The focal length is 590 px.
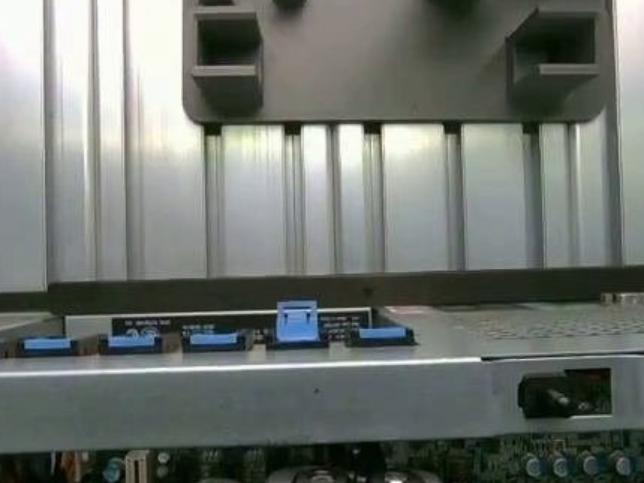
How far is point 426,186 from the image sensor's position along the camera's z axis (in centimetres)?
29.4

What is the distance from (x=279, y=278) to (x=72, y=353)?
5.62 inches

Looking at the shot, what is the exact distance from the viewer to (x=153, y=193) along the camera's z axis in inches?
11.46

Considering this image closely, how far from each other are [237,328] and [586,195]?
0.602 ft

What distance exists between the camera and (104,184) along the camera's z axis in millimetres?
291

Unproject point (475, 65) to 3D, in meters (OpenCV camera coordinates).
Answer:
(0.076, -0.087, 0.294)

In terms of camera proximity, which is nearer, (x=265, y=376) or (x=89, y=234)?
(x=265, y=376)

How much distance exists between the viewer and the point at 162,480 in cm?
26.2

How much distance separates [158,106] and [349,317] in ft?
0.463

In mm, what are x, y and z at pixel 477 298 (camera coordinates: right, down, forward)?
(72, 27, 277)

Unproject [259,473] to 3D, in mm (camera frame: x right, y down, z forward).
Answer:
(-28, 106, 265)

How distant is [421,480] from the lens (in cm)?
11.1

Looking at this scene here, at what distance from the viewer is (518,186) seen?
0.967 feet

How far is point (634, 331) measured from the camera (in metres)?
0.160

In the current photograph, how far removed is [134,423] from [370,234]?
18.8 cm

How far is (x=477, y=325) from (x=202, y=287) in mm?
137

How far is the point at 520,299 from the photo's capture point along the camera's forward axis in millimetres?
278

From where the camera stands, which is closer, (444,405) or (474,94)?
(444,405)

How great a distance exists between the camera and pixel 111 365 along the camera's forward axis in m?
0.126

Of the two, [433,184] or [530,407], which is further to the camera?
[433,184]

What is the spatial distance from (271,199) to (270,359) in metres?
0.170
